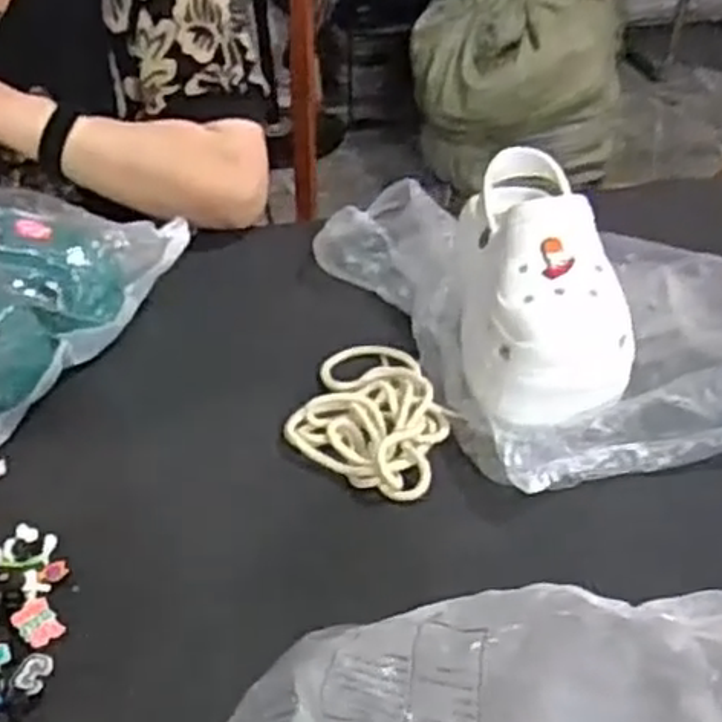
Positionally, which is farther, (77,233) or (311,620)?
(77,233)

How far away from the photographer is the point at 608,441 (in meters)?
0.61

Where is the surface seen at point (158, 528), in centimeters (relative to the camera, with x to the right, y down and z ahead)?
(-13.5, 11.1, 60.6)

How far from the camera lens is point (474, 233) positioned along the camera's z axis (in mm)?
747

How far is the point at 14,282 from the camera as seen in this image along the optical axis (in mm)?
706

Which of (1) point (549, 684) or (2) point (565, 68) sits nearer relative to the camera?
(1) point (549, 684)

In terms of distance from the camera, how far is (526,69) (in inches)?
92.09

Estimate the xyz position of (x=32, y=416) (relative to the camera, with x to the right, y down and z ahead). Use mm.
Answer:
(-251, 44, 708)

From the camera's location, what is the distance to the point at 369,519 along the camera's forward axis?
0.59 metres

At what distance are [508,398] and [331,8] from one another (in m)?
2.35

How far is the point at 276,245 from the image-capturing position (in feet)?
2.94

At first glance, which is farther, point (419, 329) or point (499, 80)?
point (499, 80)

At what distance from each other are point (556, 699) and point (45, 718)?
0.28 metres

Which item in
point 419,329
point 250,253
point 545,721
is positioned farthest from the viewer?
point 250,253

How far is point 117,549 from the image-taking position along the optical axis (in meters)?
0.59

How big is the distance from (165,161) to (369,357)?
0.28 m

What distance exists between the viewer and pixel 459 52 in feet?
8.05

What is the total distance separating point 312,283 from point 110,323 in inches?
7.00

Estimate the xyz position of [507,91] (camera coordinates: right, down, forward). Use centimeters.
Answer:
(34.1, -62.1, 234.1)

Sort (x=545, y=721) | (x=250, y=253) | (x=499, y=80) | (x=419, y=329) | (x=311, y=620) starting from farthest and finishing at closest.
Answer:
(x=499, y=80) > (x=250, y=253) > (x=419, y=329) > (x=311, y=620) > (x=545, y=721)

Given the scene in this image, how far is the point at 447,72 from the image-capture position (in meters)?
2.45

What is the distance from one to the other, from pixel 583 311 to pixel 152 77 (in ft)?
1.55

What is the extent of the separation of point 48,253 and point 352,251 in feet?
0.82
